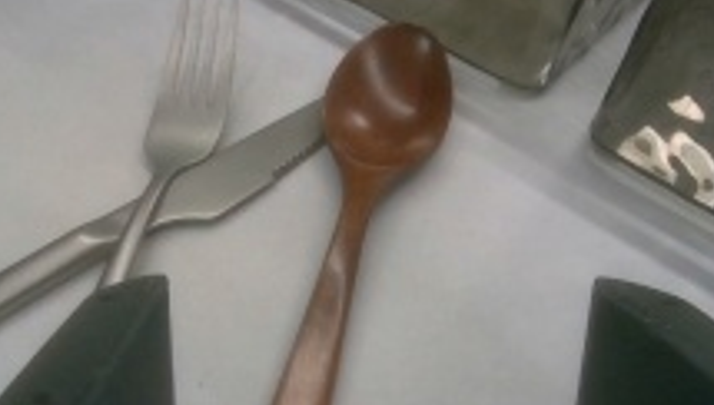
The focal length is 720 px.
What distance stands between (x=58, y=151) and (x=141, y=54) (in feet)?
0.178

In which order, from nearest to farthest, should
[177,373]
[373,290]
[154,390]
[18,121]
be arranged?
[154,390] → [177,373] → [373,290] → [18,121]

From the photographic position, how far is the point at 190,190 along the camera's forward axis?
8.51 inches

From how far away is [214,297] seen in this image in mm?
197

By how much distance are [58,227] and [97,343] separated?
0.469 ft

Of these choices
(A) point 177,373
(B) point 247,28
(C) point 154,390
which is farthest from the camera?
(B) point 247,28

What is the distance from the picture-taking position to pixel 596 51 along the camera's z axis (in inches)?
11.32

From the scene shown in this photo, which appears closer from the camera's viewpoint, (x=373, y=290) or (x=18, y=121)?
(x=373, y=290)

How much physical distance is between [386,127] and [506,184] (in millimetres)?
44

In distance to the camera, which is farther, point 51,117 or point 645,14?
point 51,117

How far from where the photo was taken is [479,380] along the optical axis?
0.188m

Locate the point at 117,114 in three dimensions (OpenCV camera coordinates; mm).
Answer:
(-80, -29, 242)

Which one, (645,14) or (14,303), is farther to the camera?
(645,14)

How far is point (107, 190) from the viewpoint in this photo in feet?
0.718

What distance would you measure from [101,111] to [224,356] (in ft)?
0.345

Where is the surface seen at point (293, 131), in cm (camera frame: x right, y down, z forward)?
(-2.1, -2.3, 24.0)

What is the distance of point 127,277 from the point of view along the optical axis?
19.2cm

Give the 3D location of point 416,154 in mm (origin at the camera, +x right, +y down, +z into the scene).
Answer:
(18, -14, 226)

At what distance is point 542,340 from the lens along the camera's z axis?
0.650ft

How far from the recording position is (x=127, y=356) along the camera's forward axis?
7.7cm

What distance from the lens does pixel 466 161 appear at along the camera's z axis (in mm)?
242

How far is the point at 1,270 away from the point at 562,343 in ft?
0.507

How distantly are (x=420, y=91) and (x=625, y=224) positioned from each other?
0.250 feet
